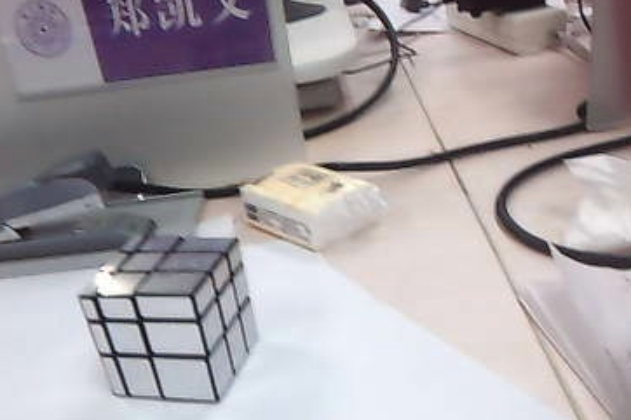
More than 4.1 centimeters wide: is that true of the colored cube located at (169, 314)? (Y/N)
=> Y.
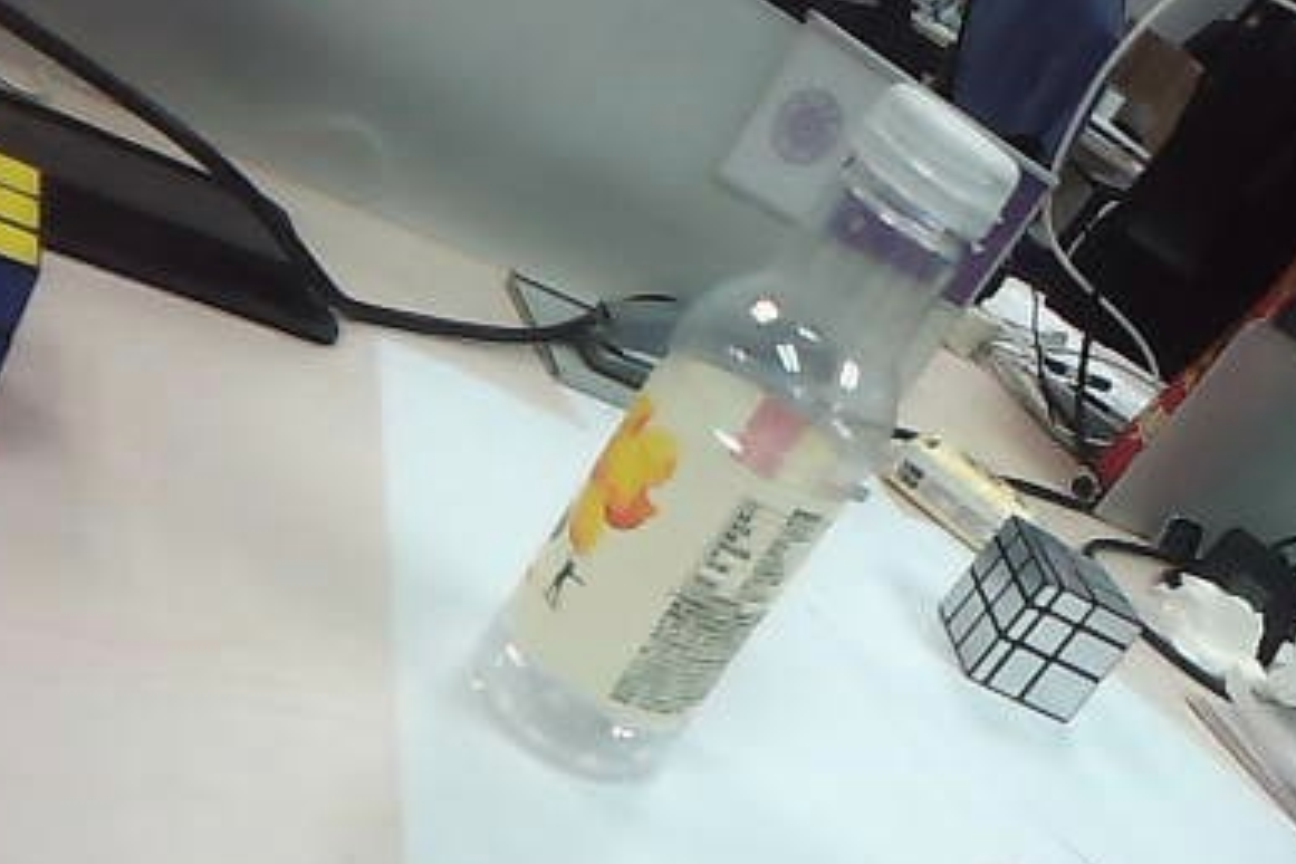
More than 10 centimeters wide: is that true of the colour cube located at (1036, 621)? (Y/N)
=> N.
